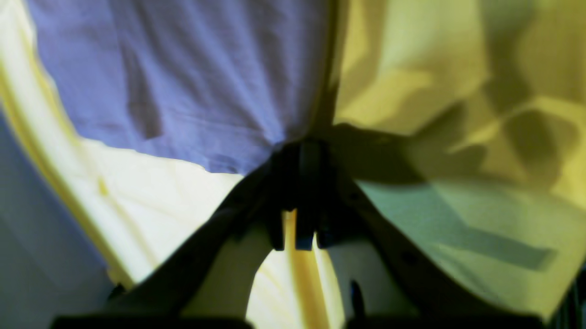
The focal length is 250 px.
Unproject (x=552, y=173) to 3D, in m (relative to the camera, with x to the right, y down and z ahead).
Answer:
(0.096, 0.002, 0.092)

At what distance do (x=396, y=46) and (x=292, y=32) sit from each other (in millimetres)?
44

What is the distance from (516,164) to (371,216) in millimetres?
69

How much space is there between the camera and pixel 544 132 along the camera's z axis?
0.09 m

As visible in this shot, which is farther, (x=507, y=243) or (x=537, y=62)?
(x=507, y=243)

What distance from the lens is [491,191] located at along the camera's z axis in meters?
0.11

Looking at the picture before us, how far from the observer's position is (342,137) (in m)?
0.13

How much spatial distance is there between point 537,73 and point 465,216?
6.7cm

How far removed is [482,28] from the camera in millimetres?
80

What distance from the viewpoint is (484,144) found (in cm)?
9.8

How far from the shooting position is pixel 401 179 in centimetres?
12.4

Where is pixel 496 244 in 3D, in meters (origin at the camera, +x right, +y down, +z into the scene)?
(0.095, 0.037, 0.118)

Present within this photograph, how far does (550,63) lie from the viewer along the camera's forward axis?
0.08 meters

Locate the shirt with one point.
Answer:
(183, 82)

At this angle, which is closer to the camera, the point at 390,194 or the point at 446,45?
the point at 446,45

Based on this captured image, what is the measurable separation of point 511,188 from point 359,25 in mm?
91

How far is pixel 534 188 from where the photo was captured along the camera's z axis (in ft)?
0.32
